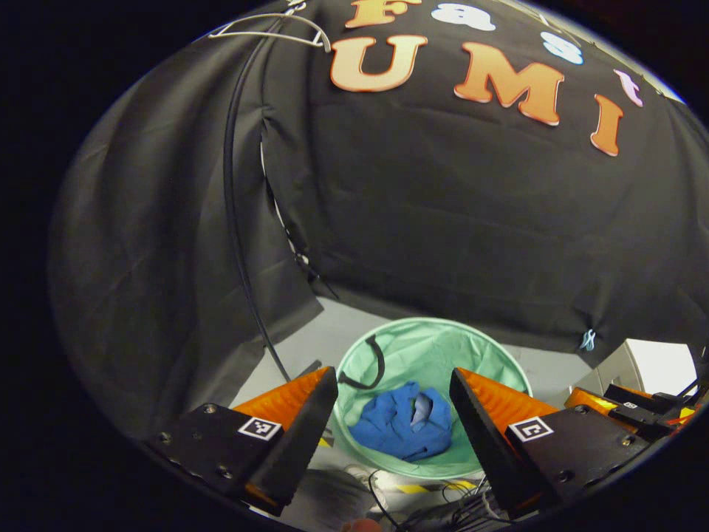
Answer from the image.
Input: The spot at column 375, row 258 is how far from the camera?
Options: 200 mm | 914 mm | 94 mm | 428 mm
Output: 914 mm
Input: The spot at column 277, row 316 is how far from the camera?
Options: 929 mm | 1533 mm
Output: 929 mm
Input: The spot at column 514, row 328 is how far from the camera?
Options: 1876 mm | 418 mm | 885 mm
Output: 885 mm
